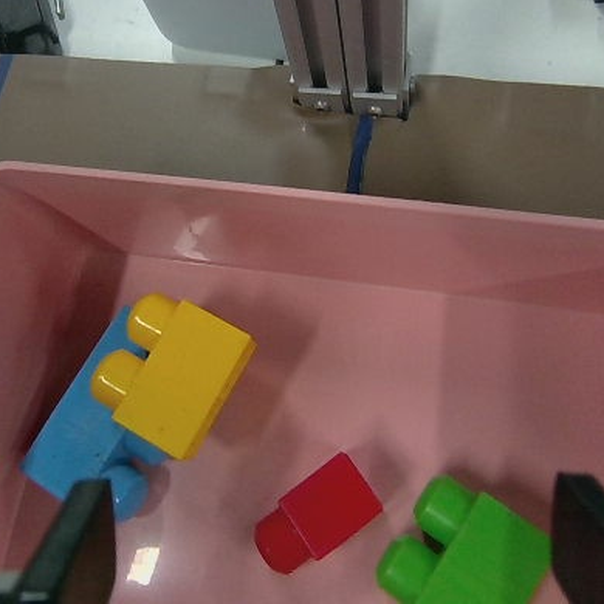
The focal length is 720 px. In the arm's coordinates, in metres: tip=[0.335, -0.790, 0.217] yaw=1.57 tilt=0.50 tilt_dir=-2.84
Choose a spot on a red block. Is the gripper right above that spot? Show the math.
Red block: pixel (332, 504)
Spot straight below the gripper: (369, 505)
Gap right in the picture ≈ -0.016 m
Gap up in the picture ≈ 0.001 m
Picture right, in the arm's axes = (cos(yaw), sin(yaw)) = (cos(1.57), sin(1.57)) = (0.001, 1.000)
Picture up, in the arm's axes = (-sin(yaw), cos(yaw)) = (-1.000, 0.001)
Move = gap right × picture right + gap up × picture up = -0.016 × (0.001, 1.000) + 0.001 × (-1.000, 0.001) = (-0.001, -0.016) m
New position = tip + move = (0.335, -0.790) + (-0.001, -0.016) = (0.334, -0.806) m
Length of the move = √((-0.001)² + (-0.016)²) = 0.016 m
Lined up (within 0.02 m)? 0.016 < 0.02, so yes
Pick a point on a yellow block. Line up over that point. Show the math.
Yellow block: pixel (168, 398)
Spot straight below the gripper: (369, 505)
Gap right in the picture ≈ -0.085 m
Gap up in the picture ≈ 0.046 m
Picture right, in the arm's axes = (cos(yaw), sin(yaw)) = (cos(1.57), sin(1.57)) = (0.001, 1.000)
Picture up, in the arm's axes = (-sin(yaw), cos(yaw)) = (-1.000, 0.001)
Move = gap right × picture right + gap up × picture up = -0.085 × (0.001, 1.000) + 0.046 × (-1.000, 0.001) = (-0.046, -0.085) m
New position = tip + move = (0.335, -0.790) + (-0.046, -0.085) = (0.289, -0.875) m
Length of the move = √((-0.046)² + (-0.085)²) = 0.097 m
Lined up before moving (within 0.02 m)? 0.097 ≥ 0.02, so no
